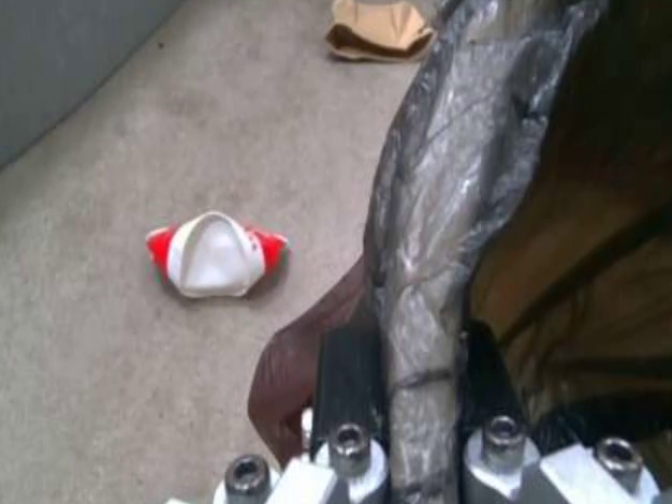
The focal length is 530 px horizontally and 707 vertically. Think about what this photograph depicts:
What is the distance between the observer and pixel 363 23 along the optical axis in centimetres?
101.3

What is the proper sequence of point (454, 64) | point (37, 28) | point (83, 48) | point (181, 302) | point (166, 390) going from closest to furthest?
point (454, 64), point (166, 390), point (181, 302), point (37, 28), point (83, 48)

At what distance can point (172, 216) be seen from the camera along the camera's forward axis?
675mm

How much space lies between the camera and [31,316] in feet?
1.813

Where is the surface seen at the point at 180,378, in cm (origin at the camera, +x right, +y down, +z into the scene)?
(-15.4, 9.5, 52.8)

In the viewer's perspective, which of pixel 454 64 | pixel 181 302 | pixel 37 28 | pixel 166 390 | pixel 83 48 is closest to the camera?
pixel 454 64

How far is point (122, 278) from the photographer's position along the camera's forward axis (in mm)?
602

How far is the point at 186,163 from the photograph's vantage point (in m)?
0.747

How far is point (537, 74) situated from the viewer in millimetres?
124

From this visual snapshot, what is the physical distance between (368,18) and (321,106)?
0.216 metres

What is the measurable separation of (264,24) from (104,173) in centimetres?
45.3

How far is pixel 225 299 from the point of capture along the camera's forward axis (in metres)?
0.596

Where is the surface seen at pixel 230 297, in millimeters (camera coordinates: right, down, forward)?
(-118, 40, 598)

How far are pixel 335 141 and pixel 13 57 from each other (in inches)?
16.97

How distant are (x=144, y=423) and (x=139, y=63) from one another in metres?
0.559

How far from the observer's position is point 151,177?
72.0 centimetres

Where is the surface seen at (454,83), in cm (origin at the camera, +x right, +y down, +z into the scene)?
(2.8, -3.0, 12.6)

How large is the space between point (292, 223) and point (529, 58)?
576 millimetres

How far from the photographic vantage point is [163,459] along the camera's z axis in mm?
473

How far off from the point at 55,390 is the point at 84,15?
1.502 ft

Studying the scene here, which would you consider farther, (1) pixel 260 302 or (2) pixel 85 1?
(2) pixel 85 1

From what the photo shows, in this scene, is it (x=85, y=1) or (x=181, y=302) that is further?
(x=85, y=1)

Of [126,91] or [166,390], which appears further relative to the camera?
[126,91]
